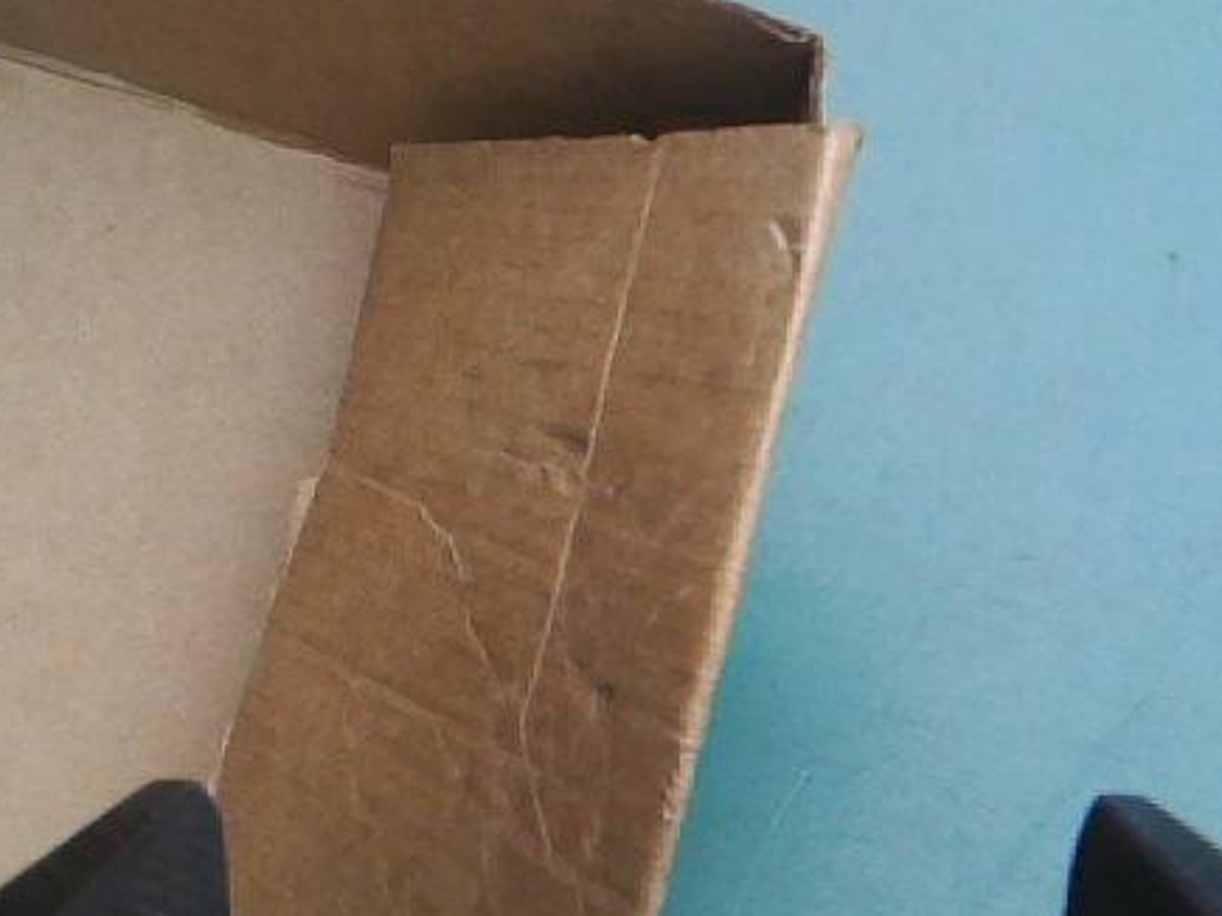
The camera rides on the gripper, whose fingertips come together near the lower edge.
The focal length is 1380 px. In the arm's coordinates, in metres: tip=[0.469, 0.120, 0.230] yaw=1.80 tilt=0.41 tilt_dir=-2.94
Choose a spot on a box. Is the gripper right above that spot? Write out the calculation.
Box: pixel (133, 206)
Spot straight below the gripper: (640, 830)
Error right in the image: about -0.095 m
Error up in the image: about 0.097 m
Image right, in the arm's axes = (cos(yaw), sin(yaw)) = (cos(1.80), sin(1.80)) = (-0.227, 0.974)
Image up, in the arm's axes = (-sin(yaw), cos(yaw)) = (-0.974, -0.227)
Move = error right * image right + error up * image up = -0.095 * (-0.227, 0.974) + 0.097 * (-0.974, -0.227) = (-0.073, -0.115) m
New position = tip + move = (0.469, 0.120) + (-0.073, -0.115) = (0.396, 0.005) m
Distance to move = sqrt((-0.073)^2 + (-0.115)^2) = 0.136 m
Lined up (within 0.02 m)? 0.136 >= 0.02, so no
